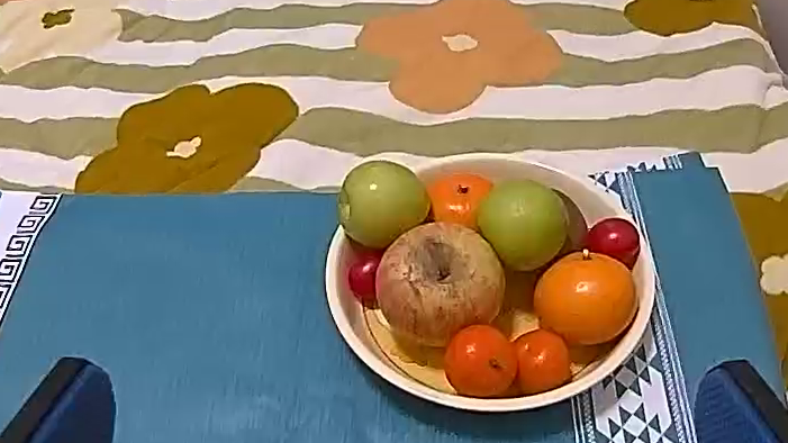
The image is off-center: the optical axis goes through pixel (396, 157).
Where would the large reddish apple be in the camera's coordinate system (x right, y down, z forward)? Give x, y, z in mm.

(22, 60, 369)

